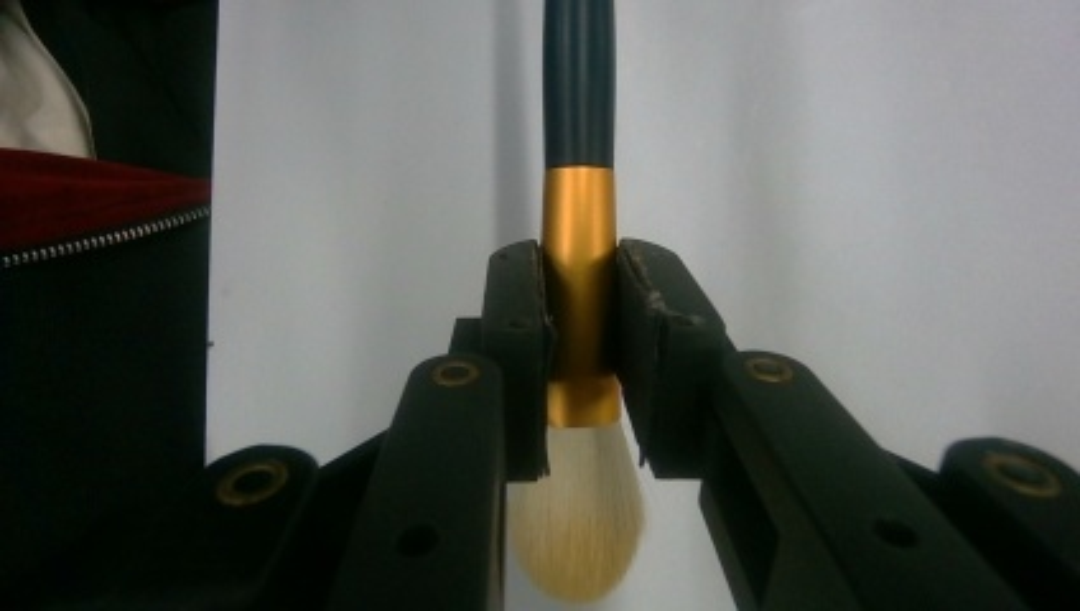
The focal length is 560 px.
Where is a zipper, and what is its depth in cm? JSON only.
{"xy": [113, 238], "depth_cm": 20.3}
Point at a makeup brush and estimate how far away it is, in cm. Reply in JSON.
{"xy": [574, 512], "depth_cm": 9.1}
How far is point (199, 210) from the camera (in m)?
0.222
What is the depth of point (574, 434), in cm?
9.2
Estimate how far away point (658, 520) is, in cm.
17.1
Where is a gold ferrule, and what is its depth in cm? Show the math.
Position in the image: (579, 187)
Opposite edges: (577, 166), (584, 426)
Size in pixels = √((584 − 577)² + (426 − 166)²) = 260 px
Real size ≈ 4.2 cm
Depth = focal length × real size / size in pixels = 560 × 4.2 / 260 = 9.0 cm
